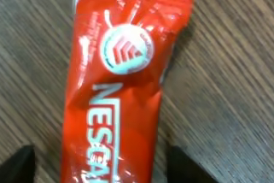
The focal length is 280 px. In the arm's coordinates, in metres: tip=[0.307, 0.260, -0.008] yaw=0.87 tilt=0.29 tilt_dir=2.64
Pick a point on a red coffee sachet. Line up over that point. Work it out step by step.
Red coffee sachet: pixel (120, 101)
Spot straight below the gripper: (100, 159)
Gap right in the image ≈ 0.006 m
Gap up in the image ≈ 0.026 m
Image right, in the arm's axes = (cos(yaw), sin(yaw)) = (cos(0.87), sin(0.87)) = (0.645, 0.764)
Image up, in the arm's axes = (-sin(yaw), cos(yaw)) = (-0.764, 0.645)
Move = gap right * image right + gap up * image up = 0.006 * (0.645, 0.764) + 0.026 * (-0.764, 0.645) = (-0.016, 0.021) m
Target = tip + move = (0.307, 0.260) + (-0.016, 0.021) = (0.291, 0.281) m
Distance to move = sqrt((-0.016)^2 + 0.021^2) = 0.026 m
Lined up before the move (within 0.02 m)? 0.026 >= 0.02, so no
